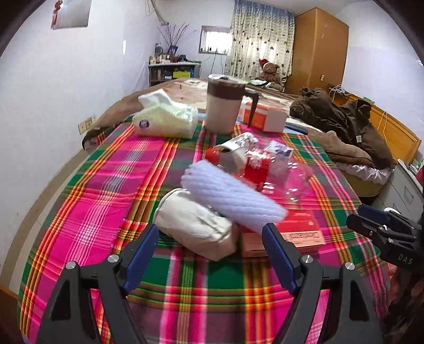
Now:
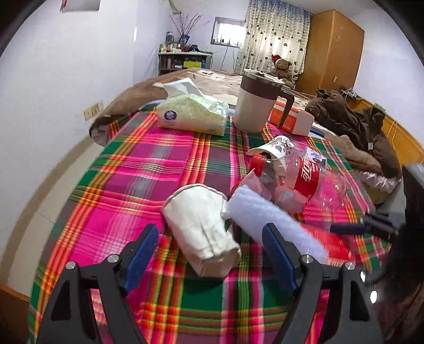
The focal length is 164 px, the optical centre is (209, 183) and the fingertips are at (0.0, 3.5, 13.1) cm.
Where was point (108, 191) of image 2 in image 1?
[89, 188]
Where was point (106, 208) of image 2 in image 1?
[86, 201]
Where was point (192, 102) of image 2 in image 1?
[162, 111]
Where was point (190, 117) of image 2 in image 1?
[160, 124]
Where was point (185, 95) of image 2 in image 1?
[157, 105]
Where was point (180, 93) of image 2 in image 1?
[152, 104]
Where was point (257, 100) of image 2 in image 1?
[221, 102]
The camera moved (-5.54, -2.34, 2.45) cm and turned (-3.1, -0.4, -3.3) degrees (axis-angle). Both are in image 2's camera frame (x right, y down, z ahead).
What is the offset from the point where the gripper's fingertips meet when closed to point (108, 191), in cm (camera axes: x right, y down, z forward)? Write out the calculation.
Match in image 1: (89, 188)
Lens distortion: noticeable, but triangulation still works here
Corrected for the turn = (89, 188) rotated by (3.1, 0.4, 3.3) degrees = (91, 172)
Parallax in y = 172 − 191 = -19 px
Pixels from centre = 172 − 183 = -11 px
Depth = (focal length × move down − pixels from centre × move ahead) / parallax = (164 × (-2.34) − (-11) × 2.45) / (-19) = (-383.76 − (-26.95)) / (-19) = -356.81 / (-19) = 18.8 cm
Right of the camera ≈ -13.4 cm
Down from the camera ≈ 1.1 cm
From the fingertips = (right, down, depth) − fingertips = (-13.4, 1.1, 18.8) − (0.0, 3.5, 13.1) = (-13.4, -2.4, 5.7) cm
Is that point where the fingertips would close? no
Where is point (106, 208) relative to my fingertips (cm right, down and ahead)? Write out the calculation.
Match in image 1: (86, 201)
Lens distortion: noticeable, but triangulation still works here
Corrected for the turn = (86, 201) rotated by (3.1, 0.4, 3.3) degrees = (88, 185)
Parallax in y = 185 − 208 = -23 px
Pixels from centre = 185 − 183 = 2 px
Depth = (focal length × move down − pixels from centre × move ahead) / parallax = (164 × (-2.34) − 2 × 2.45) / (-23) = (-383.76 − 4.9) / (-23) = -388.66 / (-23) = 16.9 cm
Right of the camera ≈ -12.6 cm
Down from the camera ≈ 3.1 cm
From the fingertips = (right, down, depth) − fingertips = (-12.6, 3.1, 16.9) − (0.0, 3.5, 13.1) = (-12.6, -0.4, 3.8) cm
Is that point where the fingertips would close? no
